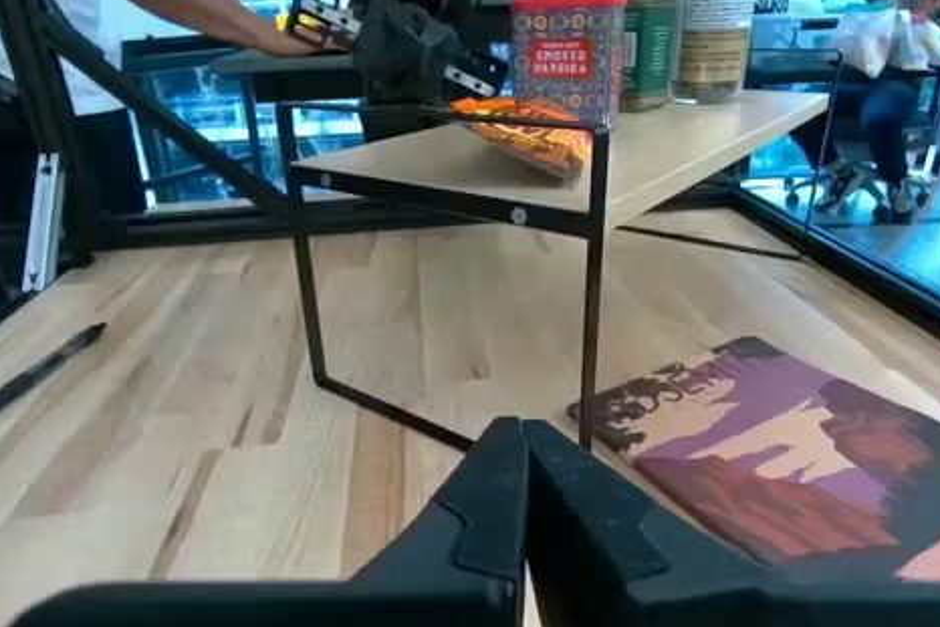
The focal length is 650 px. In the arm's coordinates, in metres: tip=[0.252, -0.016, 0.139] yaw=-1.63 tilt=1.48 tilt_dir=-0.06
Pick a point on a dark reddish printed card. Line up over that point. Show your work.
Dark reddish printed card: at (838, 482)
Where the gripper would land: below the image
Error right in the image ≈ 0.175 m
Error up in the image ≈ 0.172 m
Image right, in the arm's axes = (cos(yaw), sin(yaw)) = (cos(-1.63), sin(-1.63)) = (-0.059, -0.998)
Image up, in the arm's axes = (-sin(yaw), cos(yaw)) = (0.998, -0.059)
Move = error right × image right + error up × image up = 0.175 × (-0.059, -0.998) + 0.172 × (0.998, -0.059) = (0.161, -0.185) m
New position = tip + move = (0.252, -0.016) + (0.161, -0.185) = (0.413, -0.201) m
Distance to move = √(0.161² + (-0.185)²) = 0.245 m
Already lined up (within 0.02 m)? 0.245 ≥ 0.02, so no
